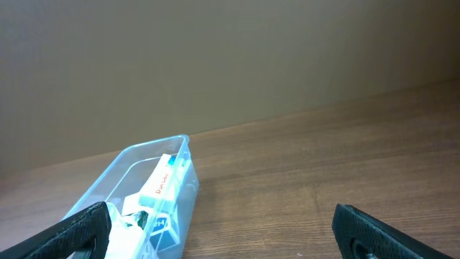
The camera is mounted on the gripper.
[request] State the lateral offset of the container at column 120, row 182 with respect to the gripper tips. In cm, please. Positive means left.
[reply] 18.9
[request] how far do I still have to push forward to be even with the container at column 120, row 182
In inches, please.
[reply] 10.1
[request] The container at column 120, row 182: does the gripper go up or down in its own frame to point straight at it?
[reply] down
